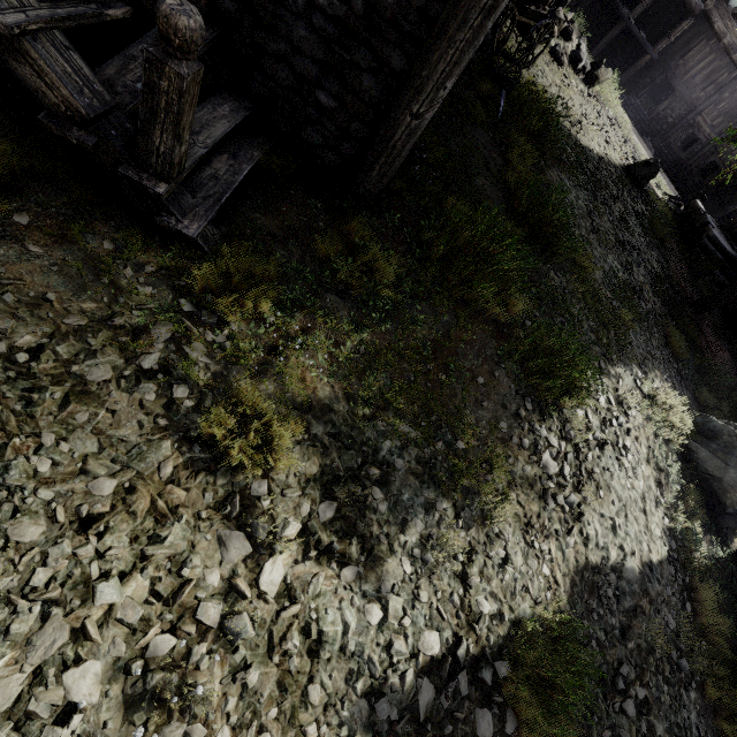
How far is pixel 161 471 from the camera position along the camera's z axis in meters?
2.87

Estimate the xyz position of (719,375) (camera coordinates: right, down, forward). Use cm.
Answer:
(947, 20, 995)

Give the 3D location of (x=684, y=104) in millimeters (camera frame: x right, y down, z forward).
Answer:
(20185, -16876, 23531)

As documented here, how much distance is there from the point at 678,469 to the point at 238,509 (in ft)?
26.9

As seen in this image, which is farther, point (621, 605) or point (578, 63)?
point (578, 63)

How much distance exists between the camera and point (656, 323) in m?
9.55

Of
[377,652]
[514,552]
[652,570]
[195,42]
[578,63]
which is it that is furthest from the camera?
[578,63]

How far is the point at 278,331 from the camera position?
400cm

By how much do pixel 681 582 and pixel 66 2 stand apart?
1009 centimetres

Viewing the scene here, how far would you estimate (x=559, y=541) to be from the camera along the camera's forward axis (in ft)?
15.4

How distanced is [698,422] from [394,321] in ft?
24.7

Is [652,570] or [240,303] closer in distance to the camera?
[240,303]

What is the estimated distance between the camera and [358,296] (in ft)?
15.6

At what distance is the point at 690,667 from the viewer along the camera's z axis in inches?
202

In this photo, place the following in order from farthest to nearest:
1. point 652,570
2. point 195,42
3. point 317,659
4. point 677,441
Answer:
1. point 677,441
2. point 652,570
3. point 317,659
4. point 195,42

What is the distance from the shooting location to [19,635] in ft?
7.07

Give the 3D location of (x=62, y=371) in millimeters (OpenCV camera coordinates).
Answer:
(-2351, 22, 2834)

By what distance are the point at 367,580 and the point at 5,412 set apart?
312 cm

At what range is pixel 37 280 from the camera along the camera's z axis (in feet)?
9.84

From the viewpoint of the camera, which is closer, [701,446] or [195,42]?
[195,42]

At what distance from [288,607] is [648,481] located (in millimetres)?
6484

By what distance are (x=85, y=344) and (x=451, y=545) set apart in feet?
12.7

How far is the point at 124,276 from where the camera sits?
338 cm
